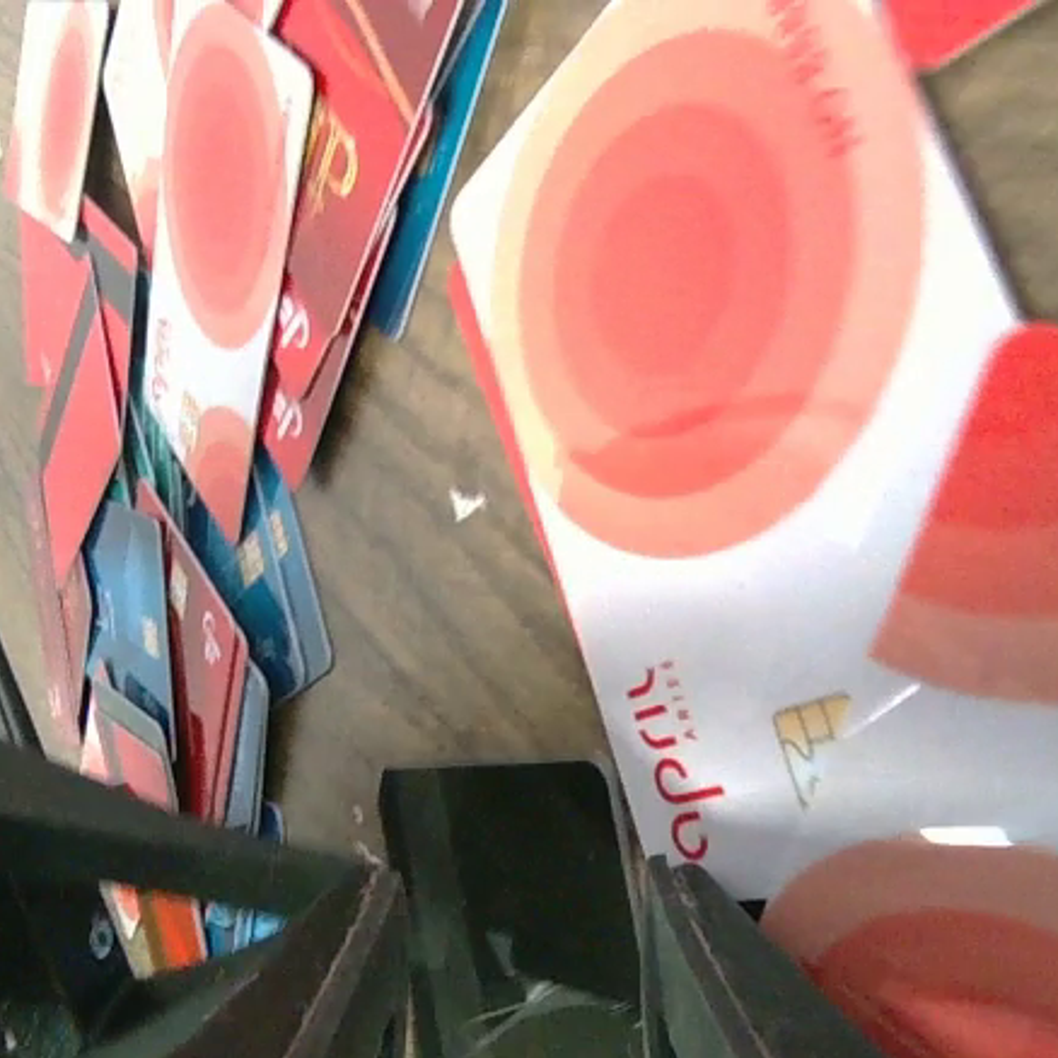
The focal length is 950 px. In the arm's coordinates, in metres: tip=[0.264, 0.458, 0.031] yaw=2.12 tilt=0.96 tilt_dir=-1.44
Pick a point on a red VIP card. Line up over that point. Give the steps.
Red VIP card: pixel (83, 436)
Where the gripper would land: (624, 885)
Gap right in the image ≈ -0.187 m
Gap up in the image ≈ 0.056 m
Image right, in the arm's axes = (cos(yaw), sin(yaw)) = (cos(2.12), sin(2.12)) = (-0.522, 0.853)
Image up, in the arm's axes = (-sin(yaw), cos(yaw)) = (-0.853, -0.522)
Move = gap right * image right + gap up * image up = -0.187 * (-0.522, 0.853) + 0.056 * (-0.853, -0.522) = (0.050, -0.189) m
Target = tip + move = (0.264, 0.458) + (0.050, -0.189) = (0.314, 0.269) m
Length of the move = sqrt(0.050^2 + (-0.189)^2) = 0.196 m
Lined up before moving (within 0.02 m)? 0.196 >= 0.02, so no
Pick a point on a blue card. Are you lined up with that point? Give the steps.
Blue card: pixel (276, 496)
Where the gripper would land: (624, 885)
Gap right in the image ≈ -0.085 m
Gap up in the image ≈ 0.041 m
Image right, in the arm's axes = (cos(yaw), sin(yaw)) = (cos(2.12), sin(2.12)) = (-0.522, 0.853)
Image up, in the arm's axes = (-sin(yaw), cos(yaw)) = (-0.853, -0.522)
Move = gap right * image right + gap up * image up = -0.085 * (-0.522, 0.853) + 0.041 * (-0.853, -0.522) = (0.009, -0.094) m
Target = tip + move = (0.264, 0.458) + (0.009, -0.094) = (0.273, 0.364) m
Length of the move = sqrt(0.009^2 + (-0.094)^2) = 0.094 m
Lined up (within 0.02 m)? 0.094 >= 0.02, so no
